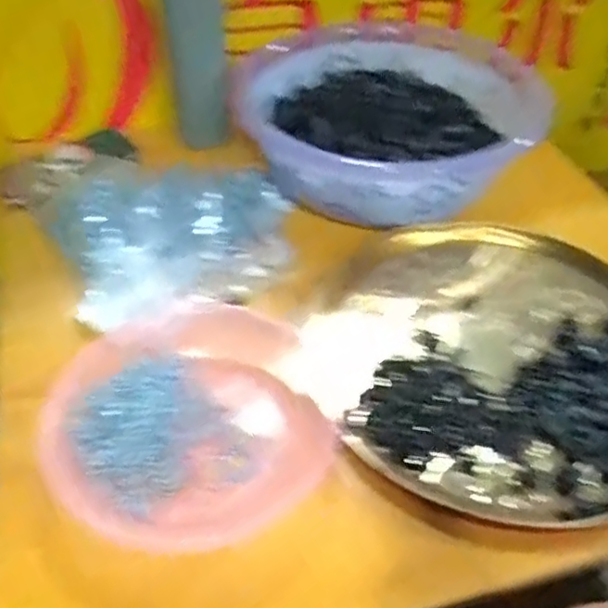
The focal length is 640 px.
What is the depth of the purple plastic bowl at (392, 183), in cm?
63.3
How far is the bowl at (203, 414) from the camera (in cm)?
45.2
